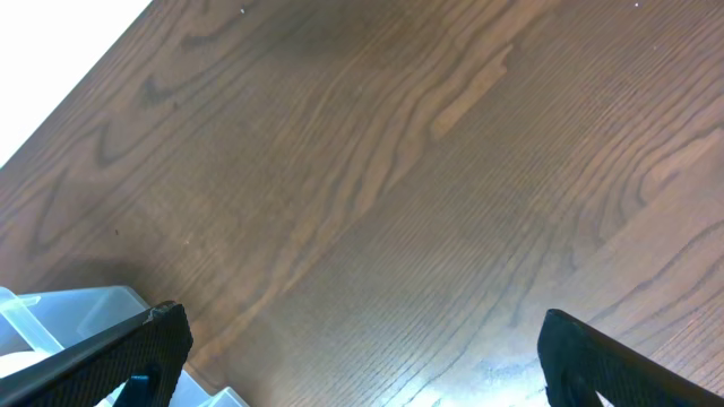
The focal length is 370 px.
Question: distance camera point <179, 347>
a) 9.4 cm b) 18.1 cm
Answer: a) 9.4 cm

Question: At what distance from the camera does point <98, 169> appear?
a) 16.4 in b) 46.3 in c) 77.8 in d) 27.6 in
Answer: a) 16.4 in

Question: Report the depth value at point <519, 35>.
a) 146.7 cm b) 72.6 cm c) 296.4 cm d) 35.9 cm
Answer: d) 35.9 cm

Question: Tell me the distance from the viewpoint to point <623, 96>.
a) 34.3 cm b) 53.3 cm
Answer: a) 34.3 cm

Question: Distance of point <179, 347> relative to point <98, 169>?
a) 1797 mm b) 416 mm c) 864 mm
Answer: b) 416 mm

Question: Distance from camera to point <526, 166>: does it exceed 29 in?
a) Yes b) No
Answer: b) No

